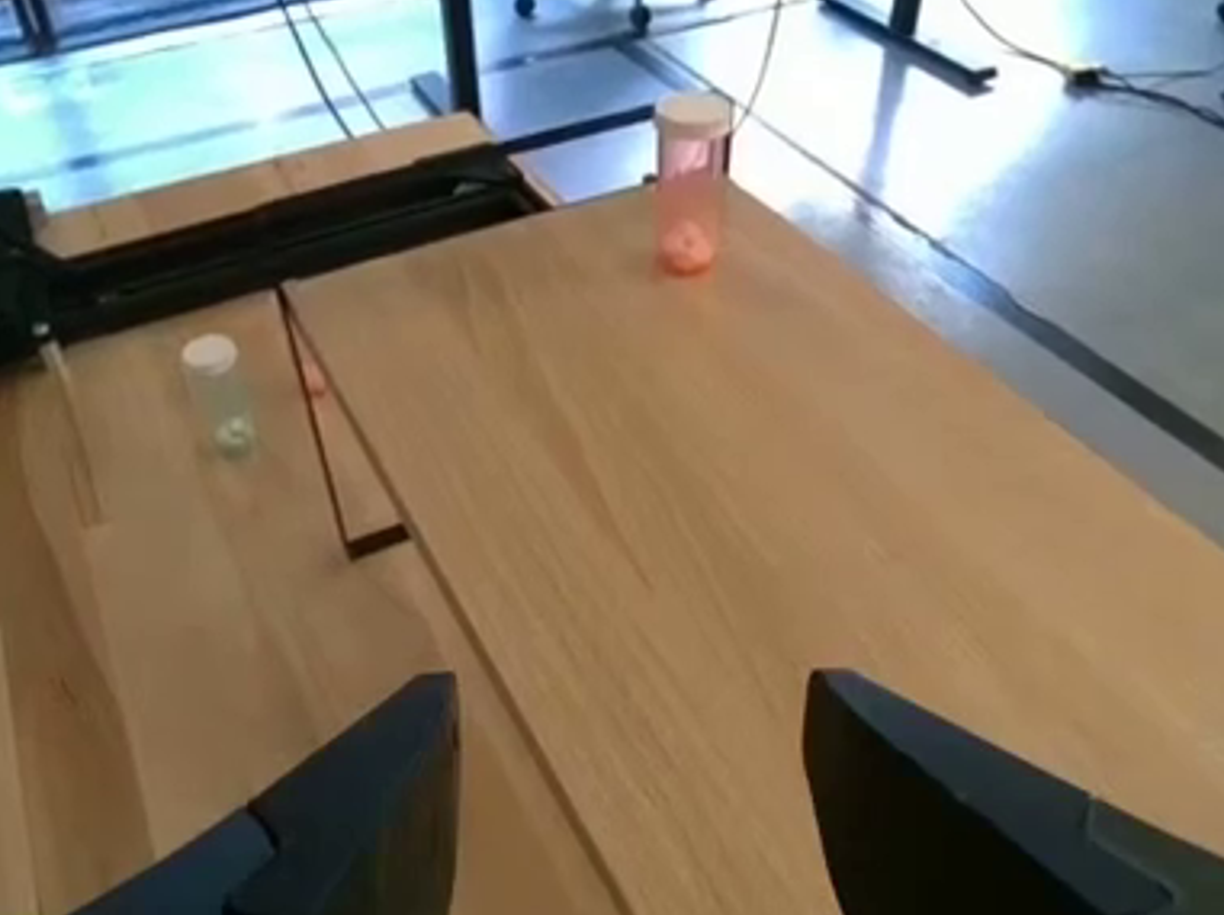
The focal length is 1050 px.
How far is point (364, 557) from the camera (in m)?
0.502
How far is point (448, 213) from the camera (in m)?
0.700
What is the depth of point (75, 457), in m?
0.564
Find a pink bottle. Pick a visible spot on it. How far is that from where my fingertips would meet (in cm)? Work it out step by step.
Where the fingertips would meet: at (653, 714), depth: about 10.9 cm
Pink bottle: at (698, 113), depth: about 36.0 cm
Ahead = object depth - fingertip depth = 36.0 - 10.9 = 25.1 cm
Right of the fingertips: about 4.0 cm
Down from the fingertips: about -16.5 cm
Straight-line distance = sqrt(ahead^2 + right^2 + down^2) = sqrt(25.1^2 + 4.0^2 + (-16.5)^2) = 30.3 cm
